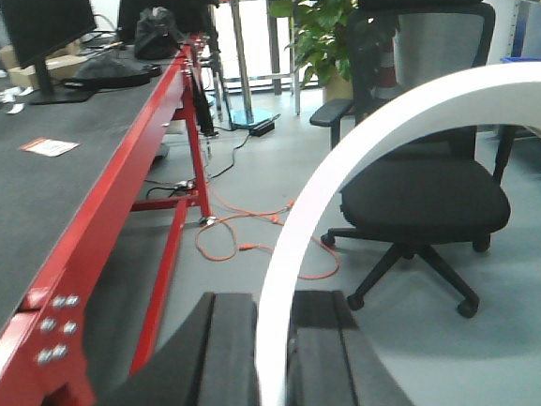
From this vantage point, how far off is the point at x=166, y=365? Report lengths in feet.
=> 0.3 ft
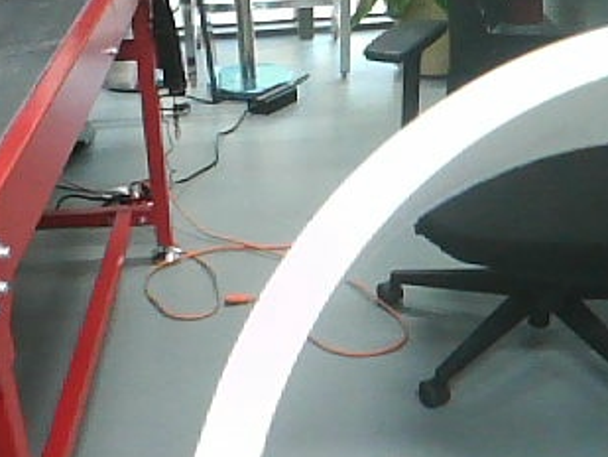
From this vantage point, how far off is the point at x=2, y=103? Report lengths in feet.
=> 4.2 ft
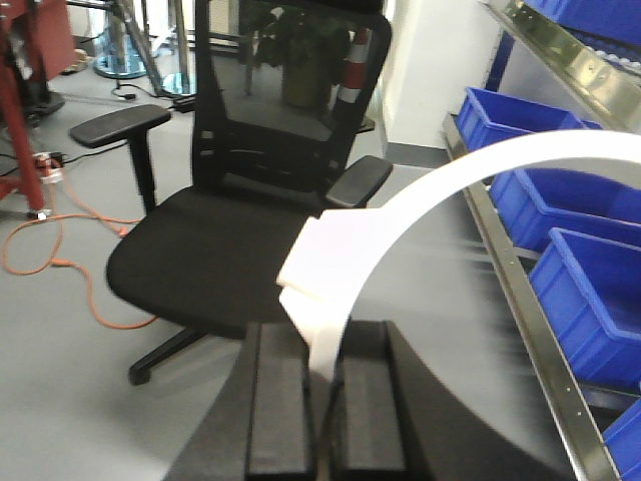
From this vantage point, how far off is the point at x=413, y=113? Report lengths in feet.
=> 7.6 ft
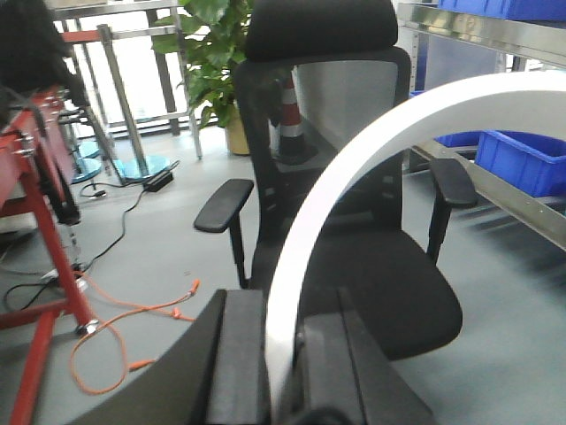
From this vantage point, how far off is the point at x=119, y=265? Report lengths in feet.
=> 6.5 ft
